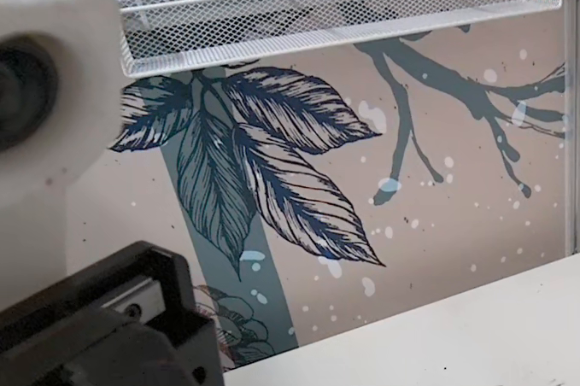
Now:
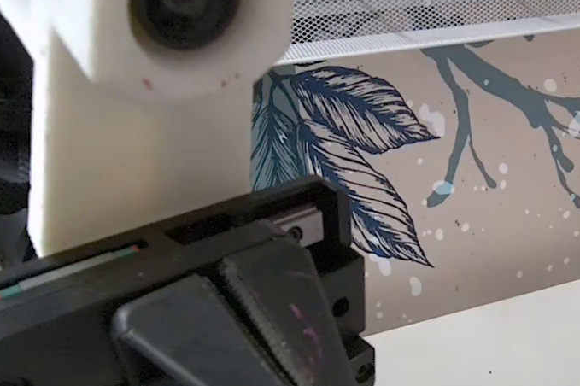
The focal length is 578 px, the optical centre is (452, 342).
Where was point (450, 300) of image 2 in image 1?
[404, 298]
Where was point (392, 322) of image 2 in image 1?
[346, 324]
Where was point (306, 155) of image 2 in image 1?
[244, 160]
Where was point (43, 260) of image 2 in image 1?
moved
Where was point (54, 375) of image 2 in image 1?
moved
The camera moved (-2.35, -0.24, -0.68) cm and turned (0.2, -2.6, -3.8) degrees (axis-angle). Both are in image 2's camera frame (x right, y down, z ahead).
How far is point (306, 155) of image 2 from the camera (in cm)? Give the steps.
Same point in image 1: (244, 160)
Lens distortion: small, but non-square pixels can throw off triangulation
Estimated depth: about 69.3 cm
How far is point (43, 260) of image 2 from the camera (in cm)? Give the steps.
Same point in image 1: it moved, so can't triangulate
Estimated depth: about 13.0 cm
